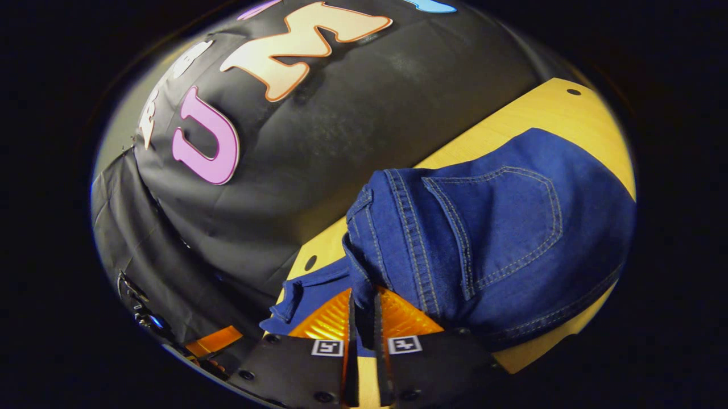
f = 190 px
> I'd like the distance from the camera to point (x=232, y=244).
53.7 cm.
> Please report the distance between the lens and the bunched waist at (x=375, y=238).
14.0 cm.
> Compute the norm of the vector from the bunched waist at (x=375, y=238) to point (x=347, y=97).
34.6 cm.
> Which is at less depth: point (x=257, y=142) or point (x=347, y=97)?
Point (x=347, y=97).
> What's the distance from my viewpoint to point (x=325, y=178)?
43.7 cm.
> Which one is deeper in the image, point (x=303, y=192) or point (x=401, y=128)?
Point (x=303, y=192).
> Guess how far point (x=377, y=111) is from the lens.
33.6 cm.
